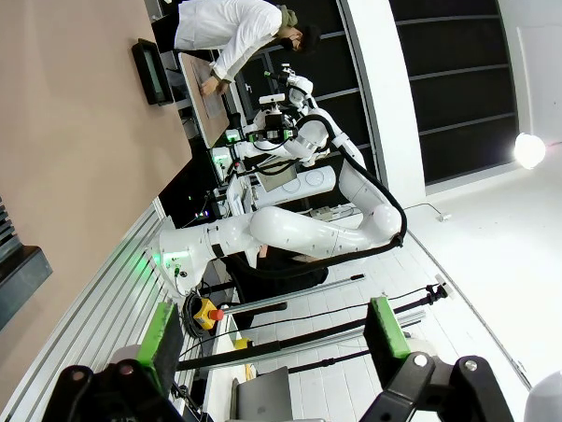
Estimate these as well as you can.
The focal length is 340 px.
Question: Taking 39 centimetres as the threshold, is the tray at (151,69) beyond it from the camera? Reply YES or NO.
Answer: YES

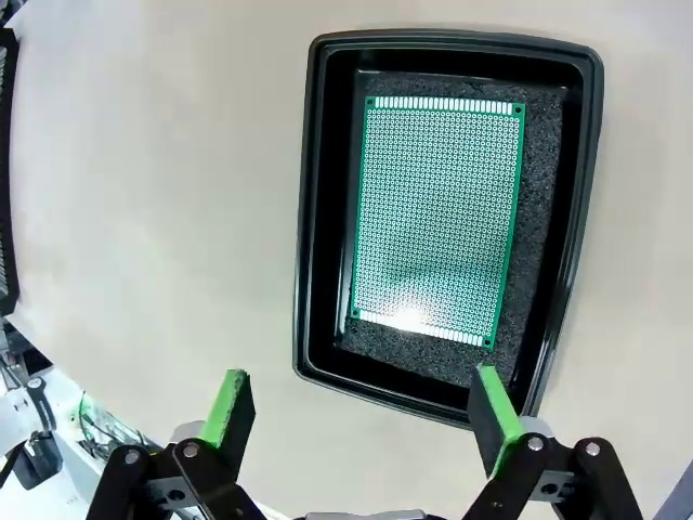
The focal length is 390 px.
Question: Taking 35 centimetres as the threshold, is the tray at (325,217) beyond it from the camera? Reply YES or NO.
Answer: NO

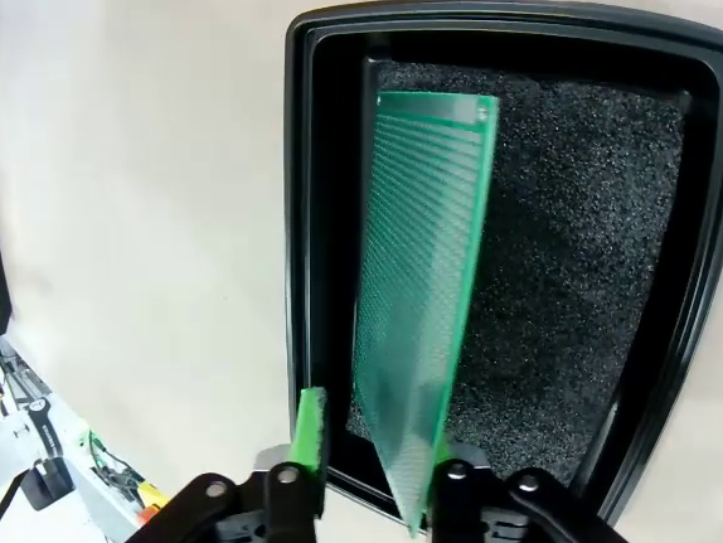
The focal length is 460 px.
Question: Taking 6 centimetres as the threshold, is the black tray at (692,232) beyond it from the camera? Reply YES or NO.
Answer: YES

